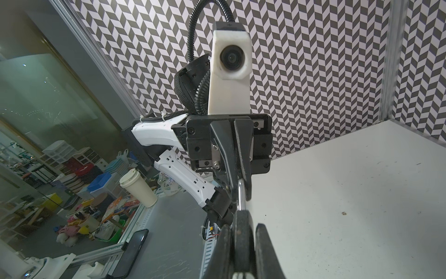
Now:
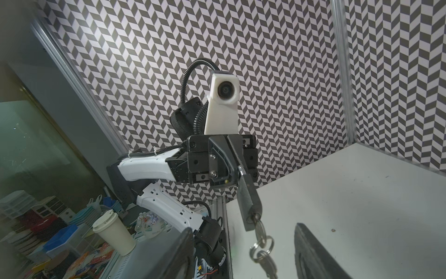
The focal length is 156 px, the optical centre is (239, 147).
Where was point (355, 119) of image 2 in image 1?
[394, 92]
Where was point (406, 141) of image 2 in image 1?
out of view
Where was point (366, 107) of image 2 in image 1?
[414, 77]
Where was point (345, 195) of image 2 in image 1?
[364, 178]
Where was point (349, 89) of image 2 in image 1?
[396, 52]
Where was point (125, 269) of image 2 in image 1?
[149, 218]
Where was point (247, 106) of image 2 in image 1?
[266, 71]
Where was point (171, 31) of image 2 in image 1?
out of view
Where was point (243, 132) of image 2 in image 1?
[260, 101]
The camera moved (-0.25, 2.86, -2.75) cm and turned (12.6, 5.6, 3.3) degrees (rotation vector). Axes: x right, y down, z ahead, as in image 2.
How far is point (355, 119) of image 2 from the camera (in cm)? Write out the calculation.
In image 1: (394, 92)
Lens distortion: small
Corrected for the turn = (394, 92) rotated by (-12.6, -5.6, -3.3) degrees = (357, 124)
Shift in y = 124 − 119 = 5 px, too small to triangulate
Depth by eye ≈ 75.8 cm
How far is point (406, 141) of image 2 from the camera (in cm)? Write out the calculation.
In image 1: out of view, so can't triangulate
Depth by eye ≈ 56.7 cm
